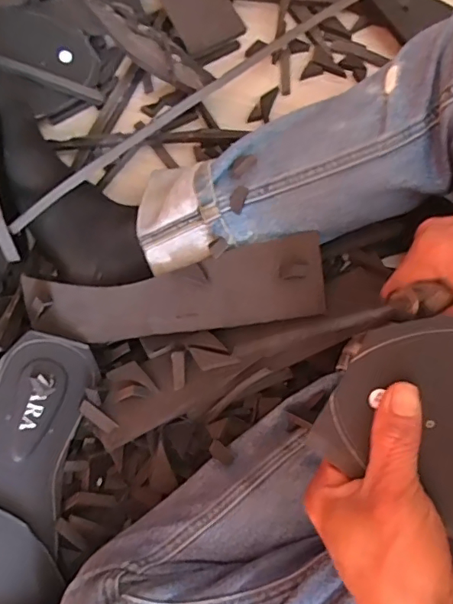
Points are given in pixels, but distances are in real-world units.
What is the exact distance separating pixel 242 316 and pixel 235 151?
0.145 meters

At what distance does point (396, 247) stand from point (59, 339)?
0.325 m

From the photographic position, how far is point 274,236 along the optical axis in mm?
443

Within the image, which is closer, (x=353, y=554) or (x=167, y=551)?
(x=353, y=554)

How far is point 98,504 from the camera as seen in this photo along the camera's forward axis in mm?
409

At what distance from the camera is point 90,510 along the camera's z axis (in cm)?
41.1

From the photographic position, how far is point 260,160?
0.441 m

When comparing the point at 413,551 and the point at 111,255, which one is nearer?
the point at 413,551

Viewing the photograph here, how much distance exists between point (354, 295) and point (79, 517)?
0.298 m

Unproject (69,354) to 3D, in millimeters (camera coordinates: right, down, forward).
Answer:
(-131, 44, 421)

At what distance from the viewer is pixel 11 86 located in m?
0.519

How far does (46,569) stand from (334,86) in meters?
0.535

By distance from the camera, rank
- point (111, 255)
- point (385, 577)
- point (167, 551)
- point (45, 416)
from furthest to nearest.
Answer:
point (111, 255) > point (45, 416) > point (167, 551) > point (385, 577)

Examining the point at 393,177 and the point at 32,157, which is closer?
the point at 393,177

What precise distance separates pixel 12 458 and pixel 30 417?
0.112 feet

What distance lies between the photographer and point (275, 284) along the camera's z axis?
0.428 metres

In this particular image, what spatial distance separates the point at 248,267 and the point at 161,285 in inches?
2.99

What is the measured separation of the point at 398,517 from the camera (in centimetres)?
22.7

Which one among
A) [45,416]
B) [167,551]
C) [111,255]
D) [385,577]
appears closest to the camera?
[385,577]

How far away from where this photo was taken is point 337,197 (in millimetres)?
426

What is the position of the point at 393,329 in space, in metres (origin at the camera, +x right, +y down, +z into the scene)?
(0.089, 0.015, 0.269)

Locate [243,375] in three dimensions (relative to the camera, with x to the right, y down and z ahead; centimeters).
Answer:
(1.4, 6.2, 42.4)

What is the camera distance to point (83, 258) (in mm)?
446
